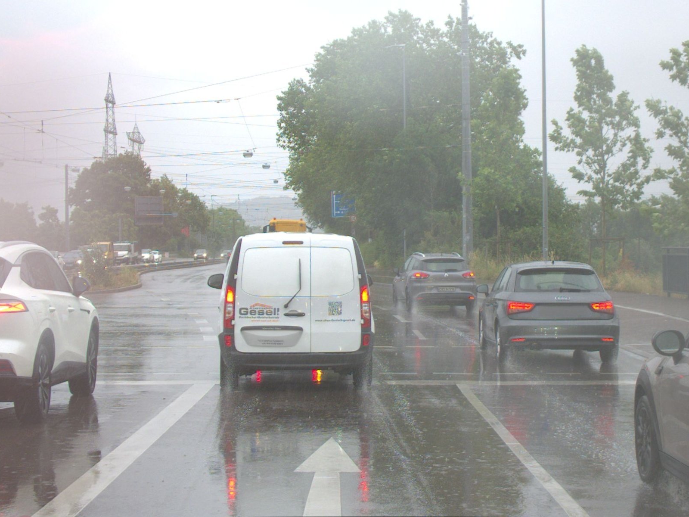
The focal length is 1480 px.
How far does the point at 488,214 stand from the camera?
70.7 meters

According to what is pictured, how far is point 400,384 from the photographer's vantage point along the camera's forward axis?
16.0m

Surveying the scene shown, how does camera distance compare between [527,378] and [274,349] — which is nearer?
[274,349]

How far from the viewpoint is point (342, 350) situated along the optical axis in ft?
52.8

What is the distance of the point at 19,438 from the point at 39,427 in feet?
0.68

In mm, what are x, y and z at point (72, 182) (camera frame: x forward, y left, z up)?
(12949, 2382, 662)

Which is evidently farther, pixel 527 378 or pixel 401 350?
pixel 527 378

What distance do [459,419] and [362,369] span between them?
234 centimetres

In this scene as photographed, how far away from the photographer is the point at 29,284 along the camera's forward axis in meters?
13.1

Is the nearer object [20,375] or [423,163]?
[20,375]

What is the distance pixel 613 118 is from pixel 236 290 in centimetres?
3456

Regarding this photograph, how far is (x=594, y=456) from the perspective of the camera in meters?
19.6

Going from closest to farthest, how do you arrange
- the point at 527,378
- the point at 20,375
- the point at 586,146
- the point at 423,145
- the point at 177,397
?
1. the point at 20,375
2. the point at 177,397
3. the point at 527,378
4. the point at 586,146
5. the point at 423,145

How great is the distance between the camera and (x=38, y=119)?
41.3 feet

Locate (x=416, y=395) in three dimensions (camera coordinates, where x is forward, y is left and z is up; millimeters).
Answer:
(16117, -782, -1486)

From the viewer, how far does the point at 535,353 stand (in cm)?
1991

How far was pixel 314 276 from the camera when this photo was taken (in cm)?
1605

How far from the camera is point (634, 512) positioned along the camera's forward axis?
8.82m

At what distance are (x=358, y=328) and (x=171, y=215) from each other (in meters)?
2.35

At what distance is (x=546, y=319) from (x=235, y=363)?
5321 mm

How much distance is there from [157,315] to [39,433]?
3.56 meters

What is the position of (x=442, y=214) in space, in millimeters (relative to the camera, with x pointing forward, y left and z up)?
(71041, -4707, 2088)

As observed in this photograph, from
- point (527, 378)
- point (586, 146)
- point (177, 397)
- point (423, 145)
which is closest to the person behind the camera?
point (177, 397)
